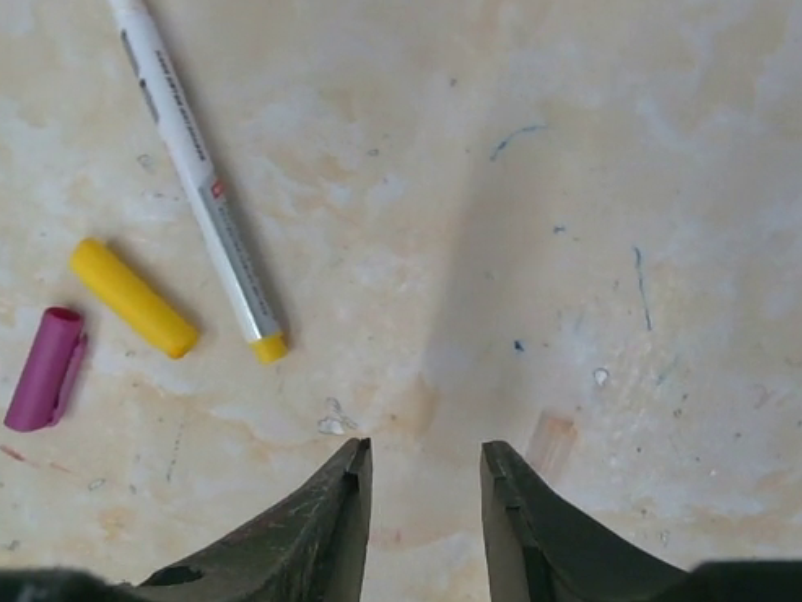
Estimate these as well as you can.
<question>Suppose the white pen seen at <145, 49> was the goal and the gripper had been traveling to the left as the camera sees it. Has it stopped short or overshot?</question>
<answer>Stopped short.</answer>
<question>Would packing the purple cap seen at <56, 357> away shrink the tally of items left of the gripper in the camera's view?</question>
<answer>Yes.</answer>
